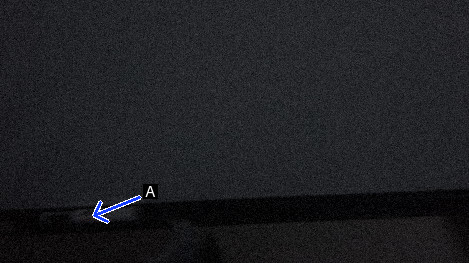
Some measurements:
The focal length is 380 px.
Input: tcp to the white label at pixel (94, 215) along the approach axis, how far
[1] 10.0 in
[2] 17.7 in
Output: 1
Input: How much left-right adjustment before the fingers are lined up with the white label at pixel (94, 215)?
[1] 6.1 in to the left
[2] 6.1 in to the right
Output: 1
